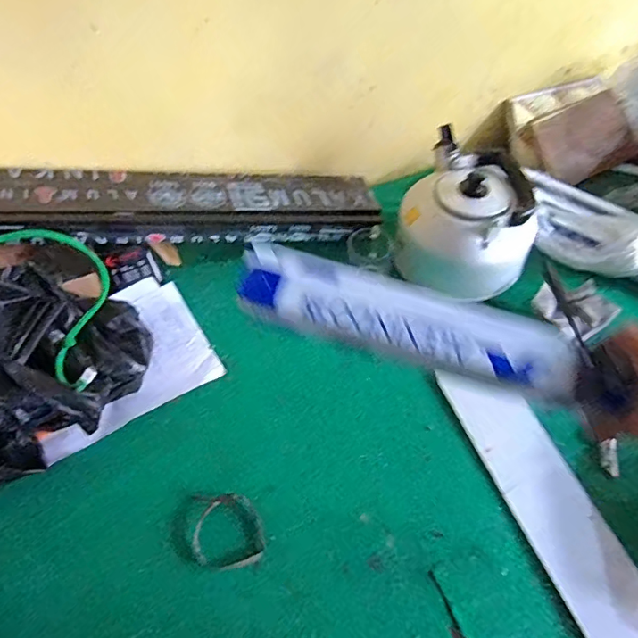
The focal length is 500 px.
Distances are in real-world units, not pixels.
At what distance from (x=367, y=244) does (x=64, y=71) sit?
1.731 ft

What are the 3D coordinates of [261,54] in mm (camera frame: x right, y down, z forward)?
(-87, -396, 768)

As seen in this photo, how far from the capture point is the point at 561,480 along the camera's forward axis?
666mm

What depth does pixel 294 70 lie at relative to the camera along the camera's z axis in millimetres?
807

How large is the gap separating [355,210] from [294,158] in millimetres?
153

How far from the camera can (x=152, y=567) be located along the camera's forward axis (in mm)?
618

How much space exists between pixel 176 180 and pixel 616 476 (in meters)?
0.80

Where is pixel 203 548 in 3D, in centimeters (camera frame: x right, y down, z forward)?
(-15.0, 29.7, 62.9)

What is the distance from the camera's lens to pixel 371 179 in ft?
3.40

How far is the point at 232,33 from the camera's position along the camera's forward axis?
2.409 ft

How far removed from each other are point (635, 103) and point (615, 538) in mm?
823

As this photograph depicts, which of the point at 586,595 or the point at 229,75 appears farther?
the point at 229,75

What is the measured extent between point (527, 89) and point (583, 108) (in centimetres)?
14.5

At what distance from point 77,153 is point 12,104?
0.338 feet

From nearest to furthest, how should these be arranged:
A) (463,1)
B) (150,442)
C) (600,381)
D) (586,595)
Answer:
1. (600,381)
2. (586,595)
3. (150,442)
4. (463,1)

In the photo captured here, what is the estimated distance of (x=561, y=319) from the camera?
0.80 metres

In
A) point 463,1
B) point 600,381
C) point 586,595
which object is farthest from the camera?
point 463,1

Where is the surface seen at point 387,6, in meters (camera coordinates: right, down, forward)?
(0.103, -0.471, 0.778)

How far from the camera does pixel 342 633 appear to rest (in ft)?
1.91

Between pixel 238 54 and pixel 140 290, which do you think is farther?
pixel 140 290

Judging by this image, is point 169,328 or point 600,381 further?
point 169,328

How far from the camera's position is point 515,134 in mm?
1008

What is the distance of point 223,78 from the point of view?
30.71 inches
